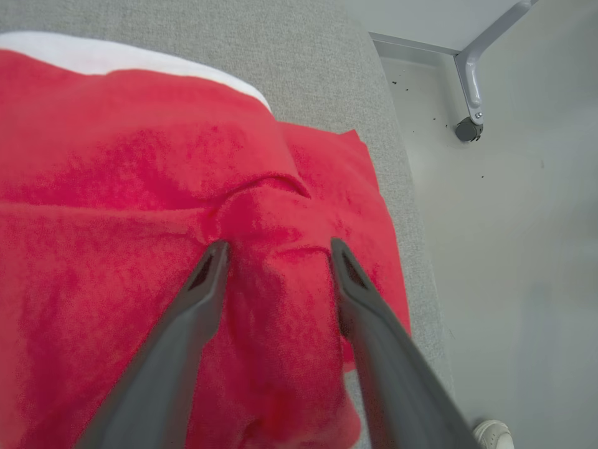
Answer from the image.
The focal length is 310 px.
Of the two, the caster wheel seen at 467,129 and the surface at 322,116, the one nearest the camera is the surface at 322,116.
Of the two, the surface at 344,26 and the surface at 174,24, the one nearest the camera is the surface at 174,24.
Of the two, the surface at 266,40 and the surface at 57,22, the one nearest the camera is the surface at 57,22.
